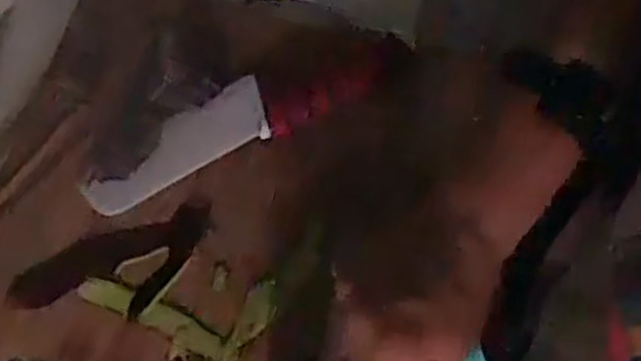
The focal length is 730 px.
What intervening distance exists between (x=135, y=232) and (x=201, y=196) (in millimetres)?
54

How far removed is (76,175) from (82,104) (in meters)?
0.06

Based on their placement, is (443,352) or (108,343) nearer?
(443,352)

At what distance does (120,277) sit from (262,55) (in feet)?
0.64

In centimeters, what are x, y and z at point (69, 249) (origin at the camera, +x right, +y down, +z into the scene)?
(-17.9, 4.7, 55.2)

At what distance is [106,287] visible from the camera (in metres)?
0.55

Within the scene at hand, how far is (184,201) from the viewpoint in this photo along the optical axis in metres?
0.56

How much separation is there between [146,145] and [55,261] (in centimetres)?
10.3

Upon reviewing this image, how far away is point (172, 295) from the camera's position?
1.777 ft

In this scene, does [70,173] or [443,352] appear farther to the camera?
[70,173]

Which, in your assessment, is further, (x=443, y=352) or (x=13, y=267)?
(x=13, y=267)

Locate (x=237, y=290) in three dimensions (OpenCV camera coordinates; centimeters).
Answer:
(-5.8, 7.7, 54.1)

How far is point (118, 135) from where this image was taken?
0.57 m

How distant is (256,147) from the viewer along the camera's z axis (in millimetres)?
563

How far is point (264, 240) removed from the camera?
550 millimetres

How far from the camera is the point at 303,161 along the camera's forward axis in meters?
0.56

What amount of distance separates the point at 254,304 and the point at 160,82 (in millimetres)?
184

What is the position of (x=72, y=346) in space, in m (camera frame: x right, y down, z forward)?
(-0.171, 0.113, 0.540)

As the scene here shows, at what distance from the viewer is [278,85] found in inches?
22.32

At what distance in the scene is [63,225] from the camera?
0.55 metres

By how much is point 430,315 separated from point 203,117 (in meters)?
0.26
